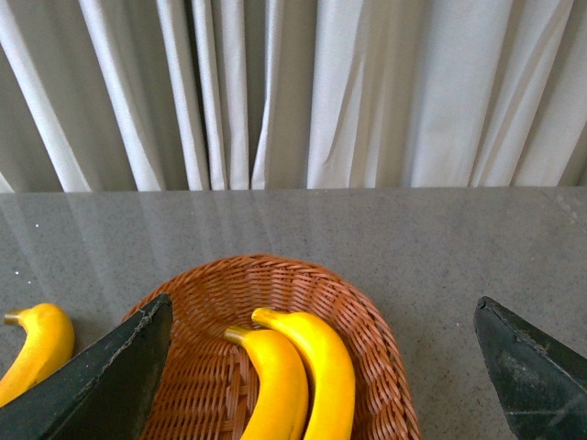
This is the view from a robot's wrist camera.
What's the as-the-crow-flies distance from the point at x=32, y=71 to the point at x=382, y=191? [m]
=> About 0.58m apart.
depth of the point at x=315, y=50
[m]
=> I'd say 0.53m.
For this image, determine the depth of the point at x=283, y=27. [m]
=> Depth: 0.52m.
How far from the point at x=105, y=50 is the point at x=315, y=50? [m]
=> Roughly 0.30m in a straight line.
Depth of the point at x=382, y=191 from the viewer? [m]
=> Close to 0.65m.
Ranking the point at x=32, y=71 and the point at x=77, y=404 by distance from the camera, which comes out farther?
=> The point at x=32, y=71 is farther.
